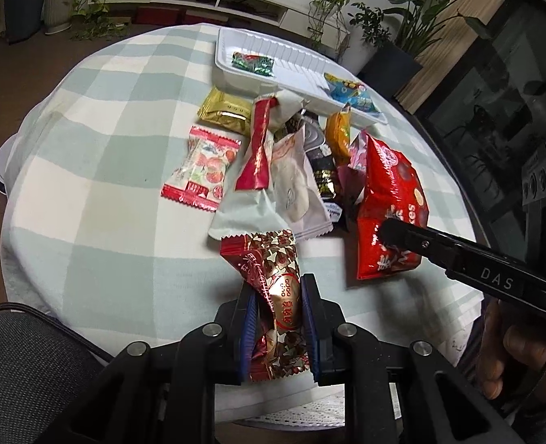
Euclidean the blue packet at pixel (351, 93)–the green-and-white checked cloth at pixel (104, 129): 33cm.
the spot at pixel (73, 306) depth from viewpoint: 10cm.
the green-and-white checked cloth at pixel (104, 129)-the green packet at pixel (254, 62) closer to camera: The green-and-white checked cloth.
the blue packet at pixel (351, 93) distance to camera: 33cm.
the white tray at pixel (299, 54) camera depth: 39cm.
